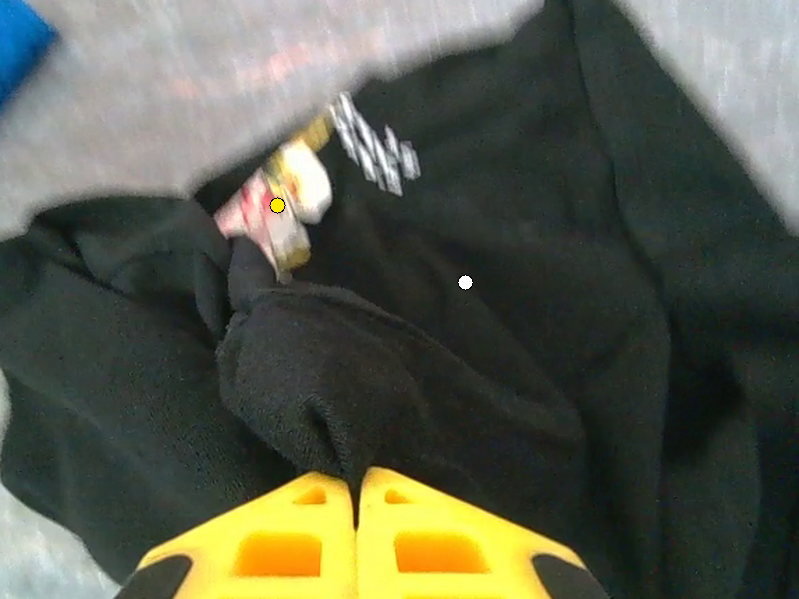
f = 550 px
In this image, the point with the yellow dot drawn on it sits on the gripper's left.
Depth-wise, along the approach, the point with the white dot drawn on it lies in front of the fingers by seventeen centimetres.
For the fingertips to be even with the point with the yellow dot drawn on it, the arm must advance twenty-two centimetres.
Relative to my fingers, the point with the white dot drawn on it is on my right.
